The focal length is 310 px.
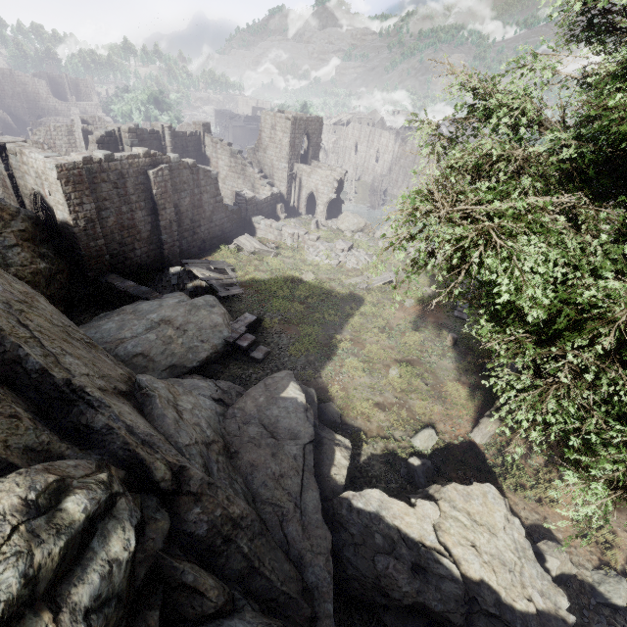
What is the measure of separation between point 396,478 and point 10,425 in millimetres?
9973

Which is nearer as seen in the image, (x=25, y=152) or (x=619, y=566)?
(x=619, y=566)

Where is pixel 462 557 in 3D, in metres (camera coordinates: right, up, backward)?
(3.40, -5.56, -7.12)

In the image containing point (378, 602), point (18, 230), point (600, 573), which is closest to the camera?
point (378, 602)

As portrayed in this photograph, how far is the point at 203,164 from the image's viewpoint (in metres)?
33.9

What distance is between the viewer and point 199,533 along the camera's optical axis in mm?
5531

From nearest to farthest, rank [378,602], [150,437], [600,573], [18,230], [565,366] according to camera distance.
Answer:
[565,366], [150,437], [378,602], [600,573], [18,230]

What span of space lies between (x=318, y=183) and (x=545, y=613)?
115 feet

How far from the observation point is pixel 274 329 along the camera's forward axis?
17.0 metres

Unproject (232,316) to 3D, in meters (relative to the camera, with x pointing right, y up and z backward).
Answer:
(-4.59, -0.19, -17.81)

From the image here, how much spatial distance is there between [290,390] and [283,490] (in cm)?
378

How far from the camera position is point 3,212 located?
13.4 metres

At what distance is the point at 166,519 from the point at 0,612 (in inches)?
94.6

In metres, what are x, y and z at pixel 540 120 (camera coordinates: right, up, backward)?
(4.91, 4.17, -6.79)

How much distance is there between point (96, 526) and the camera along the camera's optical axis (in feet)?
13.0

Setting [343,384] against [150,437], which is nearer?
[150,437]

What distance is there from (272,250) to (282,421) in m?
17.5

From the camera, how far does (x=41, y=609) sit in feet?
10.2

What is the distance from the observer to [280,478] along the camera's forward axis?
27.3 ft

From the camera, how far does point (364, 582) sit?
7.24 meters

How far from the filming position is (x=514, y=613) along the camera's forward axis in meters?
6.58

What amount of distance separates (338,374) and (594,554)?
9576 millimetres

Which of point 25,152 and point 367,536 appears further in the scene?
point 25,152
